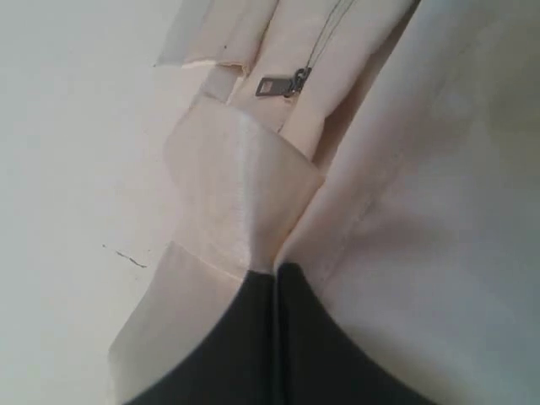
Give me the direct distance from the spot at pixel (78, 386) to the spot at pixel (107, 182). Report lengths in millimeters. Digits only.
185

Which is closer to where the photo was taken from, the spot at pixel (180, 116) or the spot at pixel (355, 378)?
spot at pixel (355, 378)

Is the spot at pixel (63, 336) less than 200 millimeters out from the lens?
No

